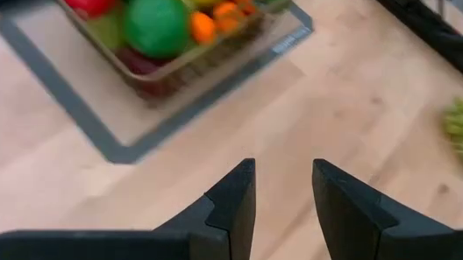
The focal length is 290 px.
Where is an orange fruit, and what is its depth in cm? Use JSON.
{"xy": [203, 25], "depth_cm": 34.2}
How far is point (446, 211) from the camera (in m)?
0.435
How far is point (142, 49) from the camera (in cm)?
30.2
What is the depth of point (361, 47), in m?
0.535
